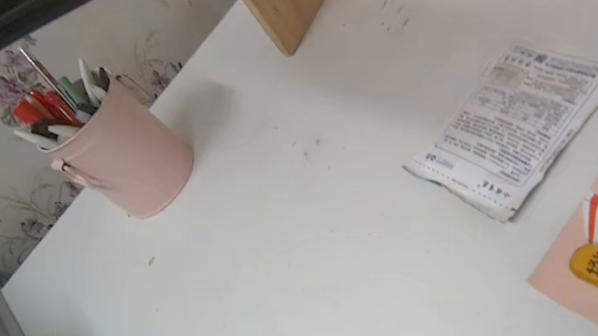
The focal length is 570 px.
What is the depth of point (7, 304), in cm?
62.2
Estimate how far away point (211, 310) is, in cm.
46.7
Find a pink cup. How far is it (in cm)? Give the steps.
Pixel: (127, 156)
Edges: (87, 123), (172, 200)
Apparent size = sqrt((172 - 87)^2 + (200 - 123)^2) = 115 px
Actual size: about 10.9 cm
Depth = focal length * actual size / apparent size = 570 * 10.9 / 115 = 54.0 cm
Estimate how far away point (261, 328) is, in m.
0.432
